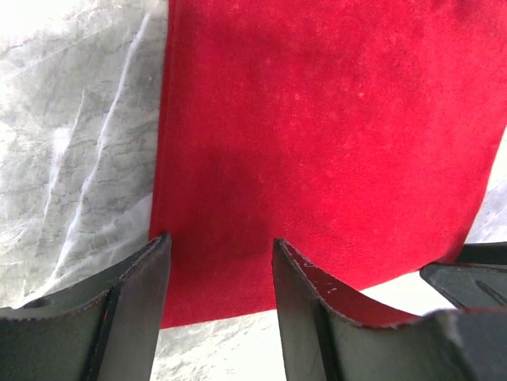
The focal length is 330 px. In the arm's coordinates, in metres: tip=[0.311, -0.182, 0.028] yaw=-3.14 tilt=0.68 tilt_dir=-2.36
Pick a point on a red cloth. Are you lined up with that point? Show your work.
Red cloth: pixel (333, 125)
Going straight down, the gripper lands at: (209, 232)
Offset right in the picture ≈ 0.068 m
Offset up in the picture ≈ 0.045 m
Picture right, in the arm's axes = (cos(yaw), sin(yaw)) = (cos(-3.14), sin(-3.14)) = (-1.000, -0.002)
Picture up, in the arm's axes = (-sin(yaw), cos(yaw)) = (0.002, -1.000)
Move = offset right × picture right + offset up × picture up = 0.068 × (-1.000, -0.002) + 0.045 × (0.002, -1.000) = (-0.068, -0.045) m
Target = tip + move = (0.311, -0.182) + (-0.068, -0.045) = (0.243, -0.227) m
Distance to move = √((-0.068)² + (-0.045)²) = 0.082 m
Lined up (within 0.02 m)? 0.082 ≥ 0.02, so no
